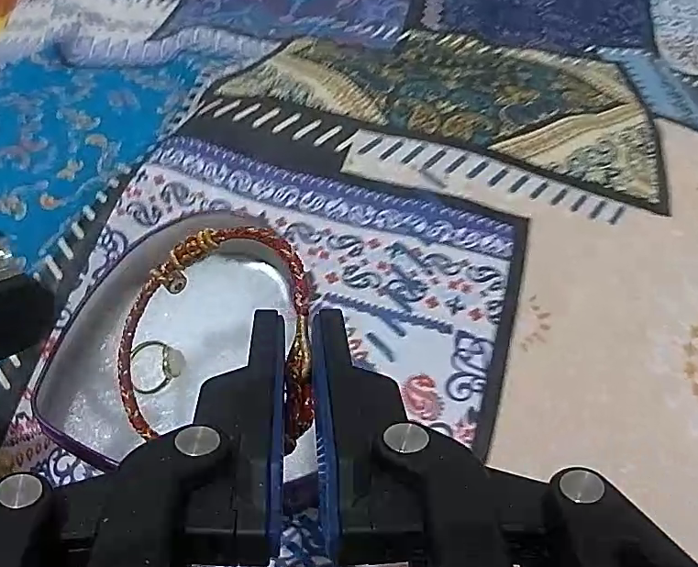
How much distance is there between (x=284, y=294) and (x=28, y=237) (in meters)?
0.136

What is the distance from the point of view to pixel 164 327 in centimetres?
18.1

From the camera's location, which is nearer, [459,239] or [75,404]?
[75,404]

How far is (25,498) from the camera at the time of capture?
0.064 m

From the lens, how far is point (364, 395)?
9.6cm

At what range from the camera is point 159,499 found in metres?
0.068

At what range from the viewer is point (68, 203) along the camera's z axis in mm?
248

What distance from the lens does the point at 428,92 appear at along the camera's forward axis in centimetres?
27.7

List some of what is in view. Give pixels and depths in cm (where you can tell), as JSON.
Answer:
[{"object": "ring", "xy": [157, 366]}, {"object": "tray", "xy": [56, 414], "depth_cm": 15.5}, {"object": "patchwork bedspread", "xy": [578, 226], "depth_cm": 23.7}]

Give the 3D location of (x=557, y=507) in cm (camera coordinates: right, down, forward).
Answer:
(2.9, 3.2, 7.0)

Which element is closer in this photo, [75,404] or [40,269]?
[75,404]

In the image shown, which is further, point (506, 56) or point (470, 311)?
point (506, 56)

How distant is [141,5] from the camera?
424 mm

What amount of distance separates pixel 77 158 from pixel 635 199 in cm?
28.4

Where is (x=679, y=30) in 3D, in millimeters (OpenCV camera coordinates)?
(304, -208, 408)

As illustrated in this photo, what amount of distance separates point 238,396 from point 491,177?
0.610ft

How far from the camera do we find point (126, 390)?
0.158m

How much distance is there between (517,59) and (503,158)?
0.144 m
